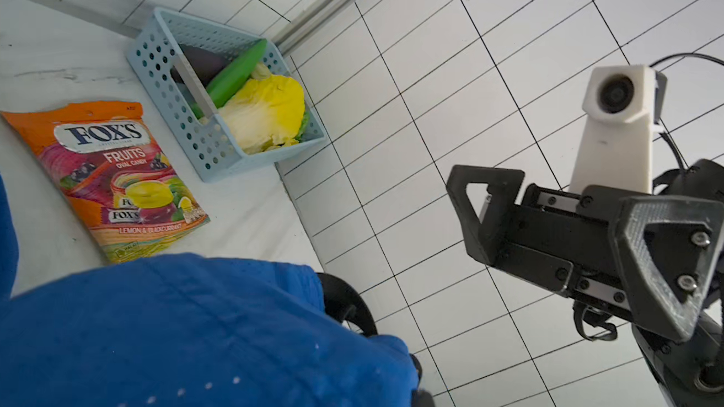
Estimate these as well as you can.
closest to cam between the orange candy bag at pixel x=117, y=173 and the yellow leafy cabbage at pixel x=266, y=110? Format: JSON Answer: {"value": "orange candy bag"}
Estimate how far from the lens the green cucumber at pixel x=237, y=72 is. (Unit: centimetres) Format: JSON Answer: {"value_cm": 60.7}
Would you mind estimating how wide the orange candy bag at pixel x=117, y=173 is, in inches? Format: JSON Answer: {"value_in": 4.6}
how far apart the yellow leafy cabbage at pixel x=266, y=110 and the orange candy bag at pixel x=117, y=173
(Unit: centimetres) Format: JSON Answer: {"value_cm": 24.4}
